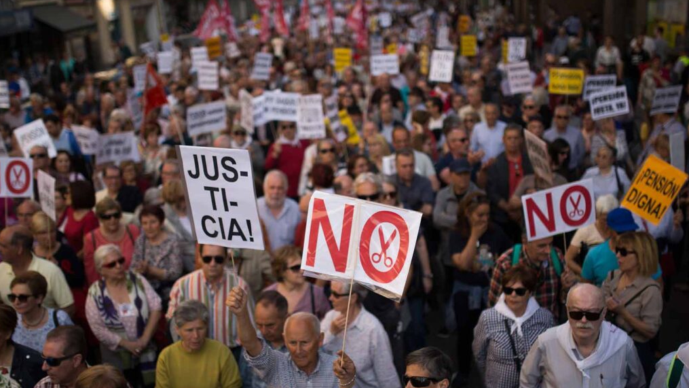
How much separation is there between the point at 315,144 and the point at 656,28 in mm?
13367

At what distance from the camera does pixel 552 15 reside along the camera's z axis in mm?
28501

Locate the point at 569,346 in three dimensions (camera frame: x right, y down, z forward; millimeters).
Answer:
(1183, 804, 4164)

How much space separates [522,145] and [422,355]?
15.4 ft

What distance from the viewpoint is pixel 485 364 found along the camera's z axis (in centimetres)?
501

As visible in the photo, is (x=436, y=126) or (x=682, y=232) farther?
(x=436, y=126)

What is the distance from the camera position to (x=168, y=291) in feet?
21.7

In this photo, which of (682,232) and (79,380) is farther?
(682,232)

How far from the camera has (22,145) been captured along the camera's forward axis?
9437mm

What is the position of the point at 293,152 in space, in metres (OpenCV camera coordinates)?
(-0.66, -0.53, 10.22)

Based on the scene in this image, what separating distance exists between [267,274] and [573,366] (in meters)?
3.04

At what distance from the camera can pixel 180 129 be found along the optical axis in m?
12.0

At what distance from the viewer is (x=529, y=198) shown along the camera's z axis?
5672 millimetres

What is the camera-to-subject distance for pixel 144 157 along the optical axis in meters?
10.3

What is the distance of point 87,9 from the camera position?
39.0m

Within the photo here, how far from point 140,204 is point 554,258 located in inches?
183

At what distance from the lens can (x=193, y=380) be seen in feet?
15.6

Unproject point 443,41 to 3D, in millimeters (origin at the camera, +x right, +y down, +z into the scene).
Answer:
(2463, -3778, 19703)

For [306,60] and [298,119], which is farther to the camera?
[306,60]

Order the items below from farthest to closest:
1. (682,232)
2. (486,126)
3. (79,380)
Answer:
(486,126), (682,232), (79,380)

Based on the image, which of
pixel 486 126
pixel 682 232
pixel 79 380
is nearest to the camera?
pixel 79 380

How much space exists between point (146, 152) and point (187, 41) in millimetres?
24326

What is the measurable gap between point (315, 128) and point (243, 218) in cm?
585
